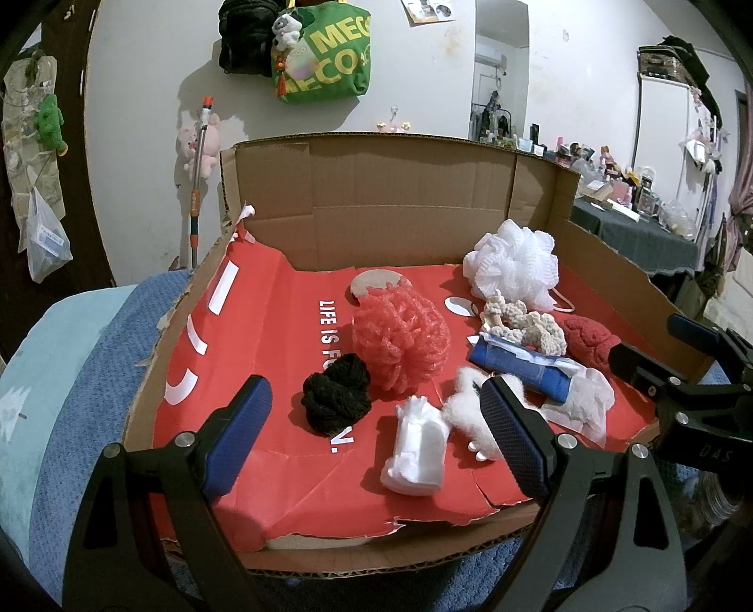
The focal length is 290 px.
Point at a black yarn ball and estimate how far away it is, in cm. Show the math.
Position in the image: (335, 400)
Endpoints: (323, 371), (355, 423)
Size in pixels = √((355 - 323)² + (423 - 371)²) = 61 px
Real size ≈ 3.2 cm
Distance = focal length · real size / size in pixels = 290 · 3.2 / 61 = 15.2 cm
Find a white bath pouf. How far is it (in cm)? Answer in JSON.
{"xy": [516, 264], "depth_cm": 22.8}
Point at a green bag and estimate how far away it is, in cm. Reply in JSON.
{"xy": [325, 57], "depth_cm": 66.6}
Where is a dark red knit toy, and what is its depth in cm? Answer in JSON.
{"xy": [591, 339], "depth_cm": 17.8}
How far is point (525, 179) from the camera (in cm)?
27.1
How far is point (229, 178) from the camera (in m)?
0.208
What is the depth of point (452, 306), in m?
0.252
